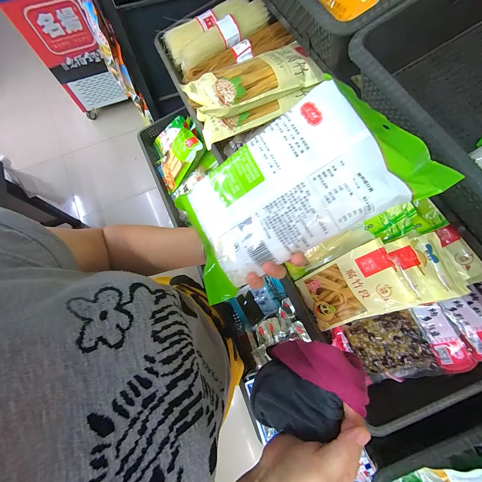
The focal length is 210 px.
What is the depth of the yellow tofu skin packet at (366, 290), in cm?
42.1
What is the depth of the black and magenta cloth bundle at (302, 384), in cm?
26.2
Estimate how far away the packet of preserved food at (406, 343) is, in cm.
42.6
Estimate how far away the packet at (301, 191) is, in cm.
22.1
